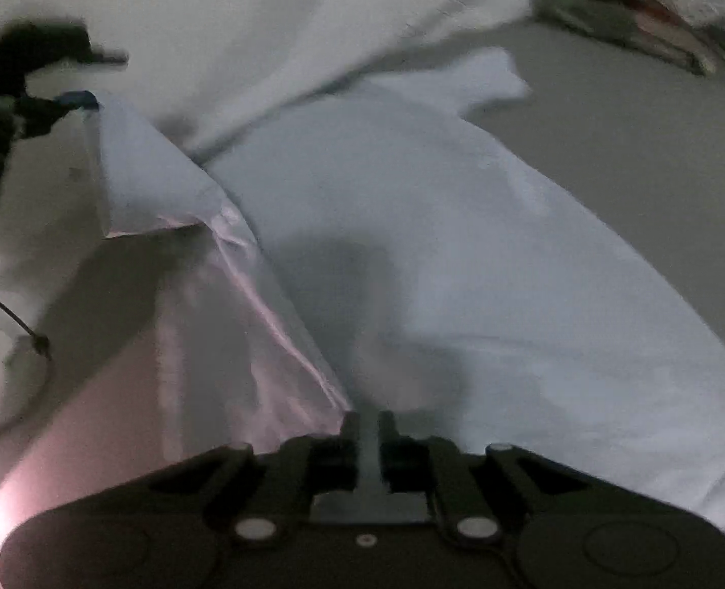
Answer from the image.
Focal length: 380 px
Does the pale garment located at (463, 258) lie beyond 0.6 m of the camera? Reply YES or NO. NO
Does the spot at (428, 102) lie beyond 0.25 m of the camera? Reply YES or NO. YES
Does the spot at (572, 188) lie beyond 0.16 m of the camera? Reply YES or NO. YES
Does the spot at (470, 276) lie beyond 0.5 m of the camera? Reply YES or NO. NO
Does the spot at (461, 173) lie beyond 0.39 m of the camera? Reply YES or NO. NO
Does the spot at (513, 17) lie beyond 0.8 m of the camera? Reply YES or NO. NO
